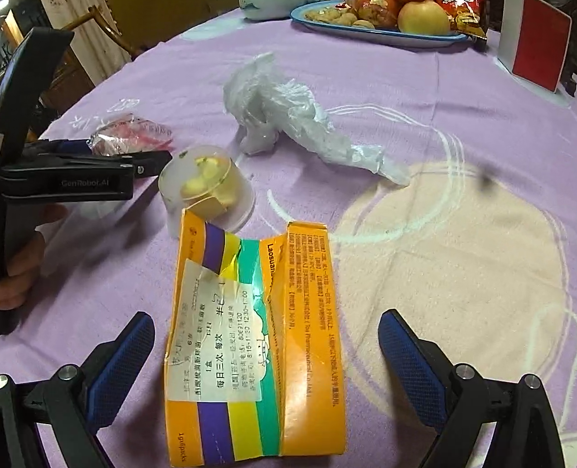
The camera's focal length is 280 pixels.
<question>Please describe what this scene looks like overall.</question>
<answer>A gripper with two dark fingers reaches over a table with a purple and cream cloth, where an orange packet with purple, yellow and green stripes stands between the fingers. Behind it are a small round pale object, a crumpled whitish plastic piece and a blue plate of fruit. A hand holding a black device is at the left edge.</answer>
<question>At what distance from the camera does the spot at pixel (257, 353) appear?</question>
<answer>~11.0 cm</answer>
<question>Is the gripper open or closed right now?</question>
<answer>It is open.</answer>
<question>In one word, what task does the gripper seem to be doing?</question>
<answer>Grasping</answer>
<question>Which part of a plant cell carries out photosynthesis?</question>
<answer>The chloroplast</answer>
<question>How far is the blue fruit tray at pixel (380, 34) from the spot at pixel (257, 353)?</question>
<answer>~38.1 cm</answer>
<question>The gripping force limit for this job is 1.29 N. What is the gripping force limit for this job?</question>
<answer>The gripping force limit is 1.29 N.</answer>
